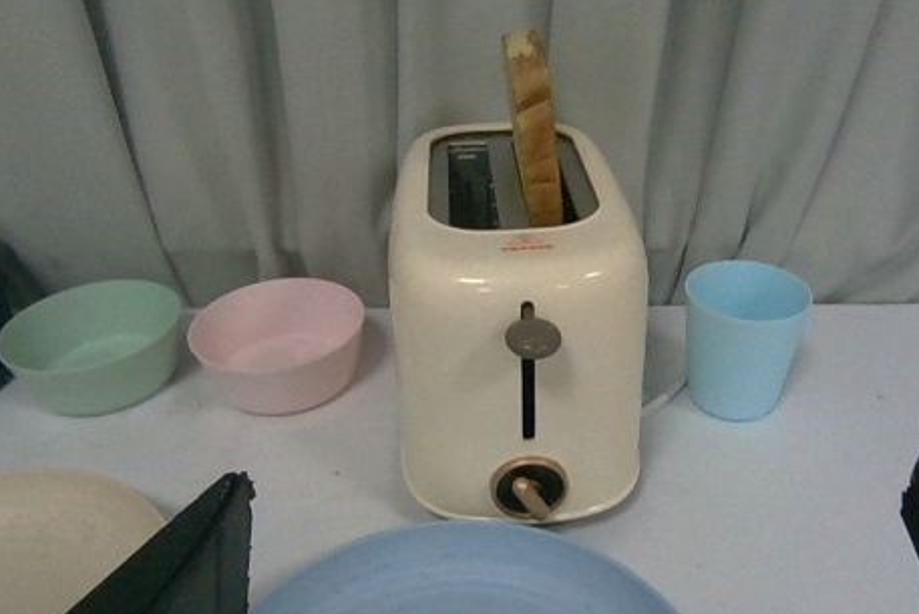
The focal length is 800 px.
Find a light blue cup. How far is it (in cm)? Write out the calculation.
Position in the image: (743, 383)
Edge pixels: (749, 262), (749, 419)
Size in the image = 419 − 262 = 157 px
Physical size ≈ 10.0 cm
Depth = focal length × physical size ÷ size in the image = 800 × 10.0 ÷ 157 = 51.0 cm
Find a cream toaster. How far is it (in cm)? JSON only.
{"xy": [517, 319], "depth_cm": 35.9}
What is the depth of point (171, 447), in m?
0.503
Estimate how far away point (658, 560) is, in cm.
41.6
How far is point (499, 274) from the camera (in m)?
0.360
